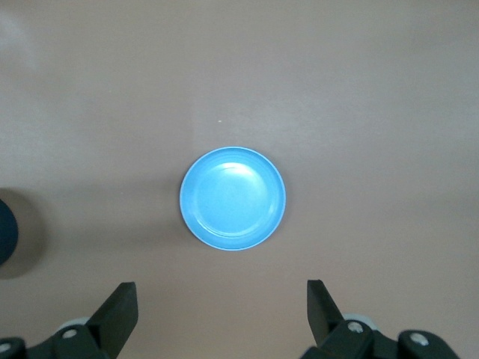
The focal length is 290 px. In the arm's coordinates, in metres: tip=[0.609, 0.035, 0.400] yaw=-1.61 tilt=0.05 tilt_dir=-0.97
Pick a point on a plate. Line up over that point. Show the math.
Plate: at (232, 192)
Spot straight below the gripper: (225, 194)
Error right in the image ≈ 0.014 m
Error up in the image ≈ 0.004 m
Image right, in the arm's axes = (cos(yaw), sin(yaw)) = (cos(-1.61), sin(-1.61)) = (-0.039, -0.999)
Image up, in the arm's axes = (-sin(yaw), cos(yaw)) = (0.999, -0.039)
Move = error right × image right + error up × image up = 0.014 × (-0.039, -0.999) + 0.004 × (0.999, -0.039) = (0.003, -0.014) m
Goal = tip + move = (0.609, 0.035) + (0.003, -0.014) = (0.612, 0.021) m
Distance to move = √(0.003² + (-0.014)²) = 0.014 m
Lined up before the move (within 0.02 m)? 0.014 < 0.02, so yes
